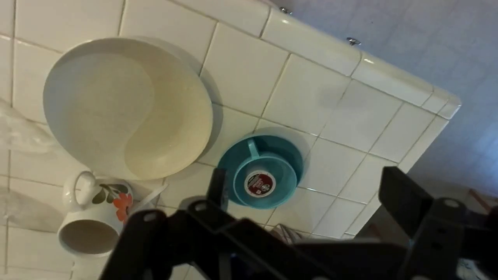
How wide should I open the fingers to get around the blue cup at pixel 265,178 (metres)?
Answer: 0.099 metres
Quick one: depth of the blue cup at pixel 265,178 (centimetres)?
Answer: 44.0 centimetres
